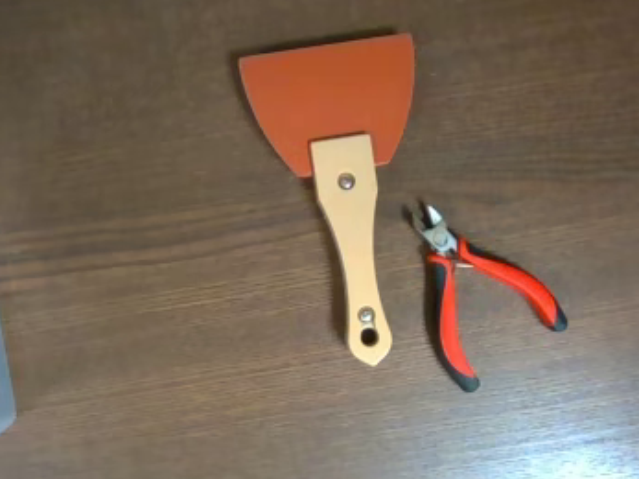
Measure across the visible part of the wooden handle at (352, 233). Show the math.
True size ≈ 12.8 cm
Edges: (340, 139), (369, 364)
Size in pixels = sqrt((369 - 340)^2 + (364 - 139)^2) = 227 px
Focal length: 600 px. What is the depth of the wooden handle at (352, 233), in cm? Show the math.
Distance = focal length * true size / size in pixels = 600 * 12.8 / 227 = 33.8 cm
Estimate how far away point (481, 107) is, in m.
0.35
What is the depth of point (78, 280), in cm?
35.2
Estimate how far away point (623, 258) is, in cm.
35.8
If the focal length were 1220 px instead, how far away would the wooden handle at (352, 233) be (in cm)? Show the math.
Distance = focal length * true size / size in pixels = 1220 * 12.8 / 227 = 68.8 cm
